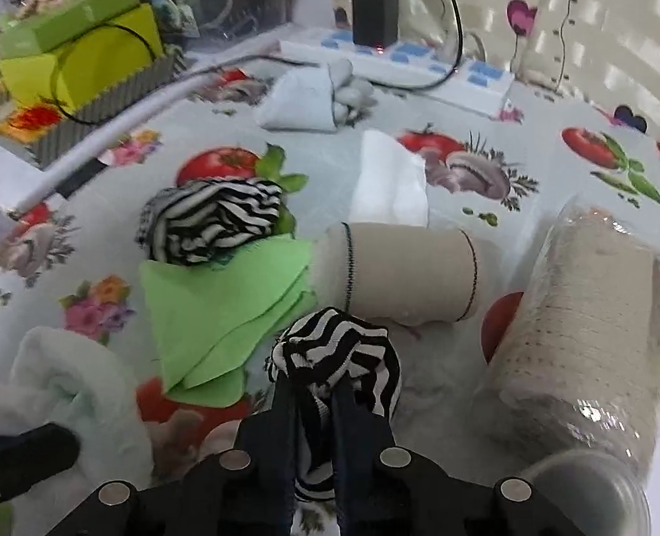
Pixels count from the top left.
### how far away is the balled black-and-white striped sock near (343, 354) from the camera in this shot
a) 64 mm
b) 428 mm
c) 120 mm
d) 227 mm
c) 120 mm

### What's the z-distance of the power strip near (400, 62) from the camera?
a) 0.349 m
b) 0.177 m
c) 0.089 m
a) 0.349 m

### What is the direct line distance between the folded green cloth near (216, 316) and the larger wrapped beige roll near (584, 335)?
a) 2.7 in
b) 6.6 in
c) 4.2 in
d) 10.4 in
b) 6.6 in

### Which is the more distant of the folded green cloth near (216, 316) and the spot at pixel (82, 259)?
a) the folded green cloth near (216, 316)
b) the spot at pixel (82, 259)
b) the spot at pixel (82, 259)

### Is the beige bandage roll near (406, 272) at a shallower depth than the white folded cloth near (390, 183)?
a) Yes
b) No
a) Yes

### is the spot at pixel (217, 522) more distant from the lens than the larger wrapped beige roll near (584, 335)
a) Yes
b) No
b) No

